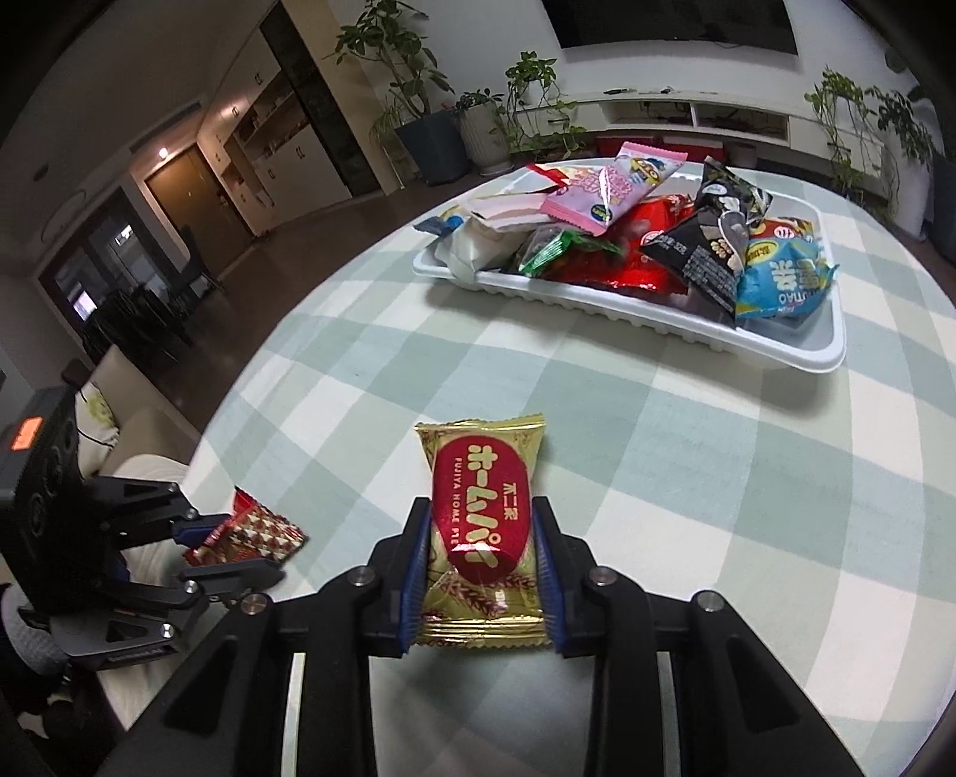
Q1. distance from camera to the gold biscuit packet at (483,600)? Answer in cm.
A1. Close to 9.3 centimetres.

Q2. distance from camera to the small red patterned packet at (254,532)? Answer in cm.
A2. Close to 15.4 centimetres.

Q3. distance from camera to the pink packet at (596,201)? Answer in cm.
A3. Close to 16.8 centimetres.

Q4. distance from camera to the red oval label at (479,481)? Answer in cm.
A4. Close to 10.8 centimetres.

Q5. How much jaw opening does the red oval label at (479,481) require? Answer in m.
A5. About 0.029 metres, judging by the image.

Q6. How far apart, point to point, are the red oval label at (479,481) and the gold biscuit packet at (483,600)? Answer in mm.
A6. I'd say 36 millimetres.

